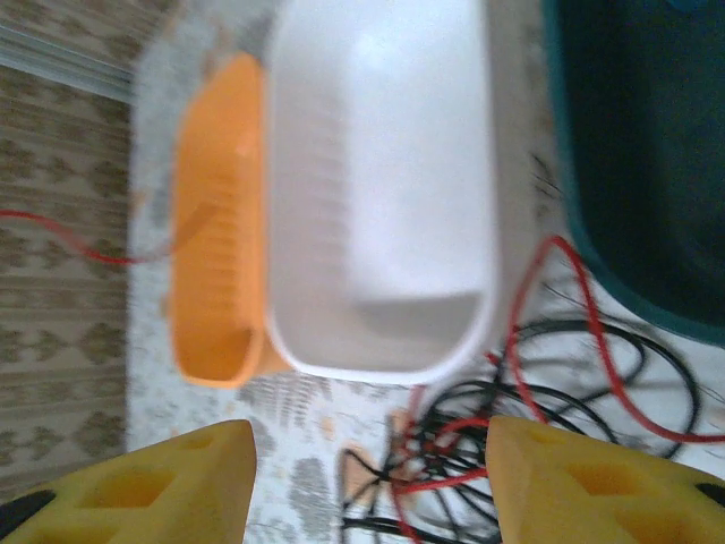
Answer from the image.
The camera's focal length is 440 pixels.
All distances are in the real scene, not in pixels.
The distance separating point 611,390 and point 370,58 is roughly 26cm.
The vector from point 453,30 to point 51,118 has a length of 74cm.
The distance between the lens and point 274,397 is 38cm.
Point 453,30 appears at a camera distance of 26cm.
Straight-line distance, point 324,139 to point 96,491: 28cm.
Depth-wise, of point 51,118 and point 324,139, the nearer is point 324,139.
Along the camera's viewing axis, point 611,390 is 19cm out.
